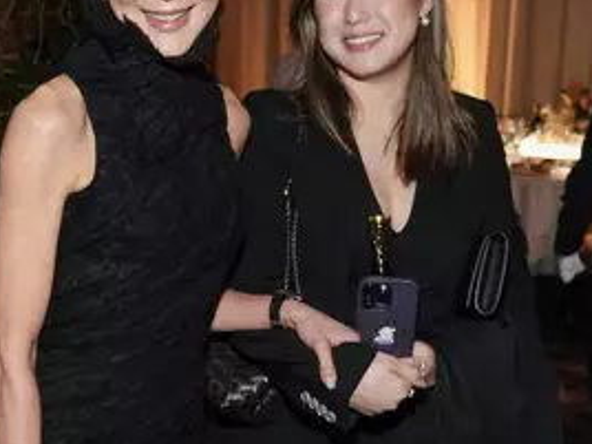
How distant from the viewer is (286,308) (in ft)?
6.31

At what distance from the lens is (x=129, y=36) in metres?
1.61

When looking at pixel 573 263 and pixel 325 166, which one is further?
pixel 573 263

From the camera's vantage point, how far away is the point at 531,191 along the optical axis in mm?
5557

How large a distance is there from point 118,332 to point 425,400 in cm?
60

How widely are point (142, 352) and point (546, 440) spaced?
2.45 feet

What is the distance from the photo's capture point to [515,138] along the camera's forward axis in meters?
6.07

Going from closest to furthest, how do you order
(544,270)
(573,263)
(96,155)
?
(96,155) < (573,263) < (544,270)

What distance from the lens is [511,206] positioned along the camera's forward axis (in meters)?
2.12

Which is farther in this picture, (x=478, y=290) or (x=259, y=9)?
(x=259, y=9)

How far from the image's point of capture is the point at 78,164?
1545mm

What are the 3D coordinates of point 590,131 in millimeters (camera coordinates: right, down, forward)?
(896, -275, 3658)

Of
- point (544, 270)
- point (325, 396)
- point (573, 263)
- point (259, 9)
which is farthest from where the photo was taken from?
point (259, 9)

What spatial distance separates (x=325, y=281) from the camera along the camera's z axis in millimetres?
2000

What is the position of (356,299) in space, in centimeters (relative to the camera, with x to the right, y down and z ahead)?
(10, 13, 193)

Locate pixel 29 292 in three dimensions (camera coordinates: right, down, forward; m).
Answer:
(-0.35, 0.09, 1.52)

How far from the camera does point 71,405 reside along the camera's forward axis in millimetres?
1637

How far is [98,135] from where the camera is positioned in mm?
1571

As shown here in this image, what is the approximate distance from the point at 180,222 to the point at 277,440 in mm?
551

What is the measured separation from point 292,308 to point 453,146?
416 mm

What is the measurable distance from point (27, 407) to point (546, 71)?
6686 millimetres

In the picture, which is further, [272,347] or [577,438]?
[577,438]

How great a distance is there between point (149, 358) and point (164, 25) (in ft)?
1.53
